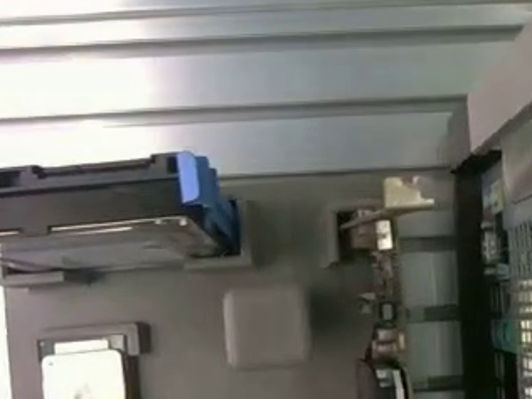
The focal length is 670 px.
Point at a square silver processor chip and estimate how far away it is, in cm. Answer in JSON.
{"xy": [85, 383], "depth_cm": 34.8}
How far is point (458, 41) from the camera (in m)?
0.38
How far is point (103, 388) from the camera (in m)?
0.35
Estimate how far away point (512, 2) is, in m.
0.38
